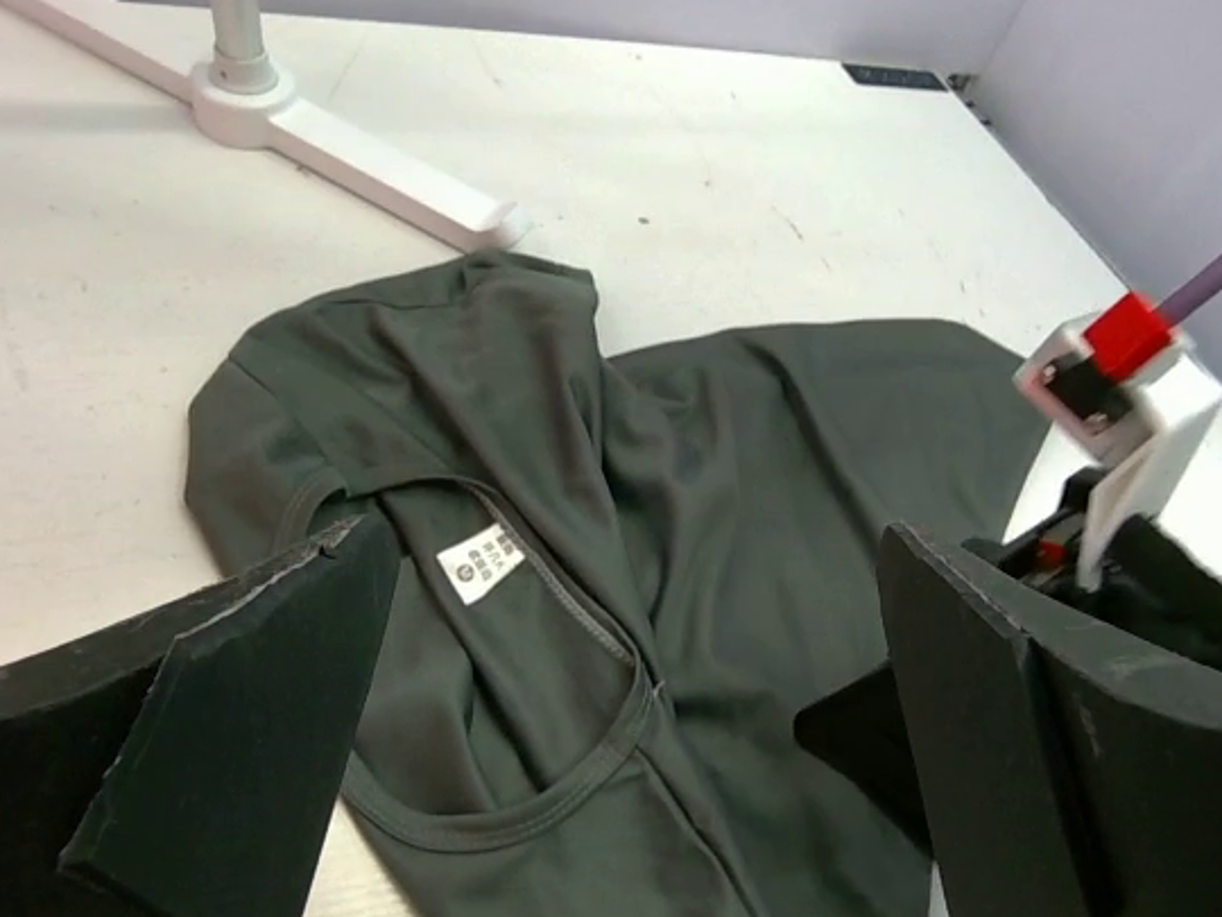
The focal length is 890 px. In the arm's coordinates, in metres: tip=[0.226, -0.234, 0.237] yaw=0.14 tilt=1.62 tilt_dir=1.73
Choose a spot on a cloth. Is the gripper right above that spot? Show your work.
Cloth: pixel (639, 533)
Where the gripper would land: (451, 890)
Error right in the image ≈ 0.054 m
Error up in the image ≈ 0.144 m
Image right, in the arm's axes = (cos(yaw), sin(yaw)) = (cos(0.14), sin(0.14)) = (0.990, 0.140)
Image up, in the arm's axes = (-sin(yaw), cos(yaw)) = (-0.140, 0.990)
Move = error right * image right + error up * image up = 0.054 * (0.990, 0.140) + 0.144 * (-0.140, 0.990) = (0.033, 0.150) m
Target = tip + move = (0.226, -0.234) + (0.033, 0.150) = (0.259, -0.084) m
Distance to move = sqrt(0.033^2 + 0.150^2) = 0.154 m
Lined up (within 0.02 m)? 0.154 >= 0.02, so no
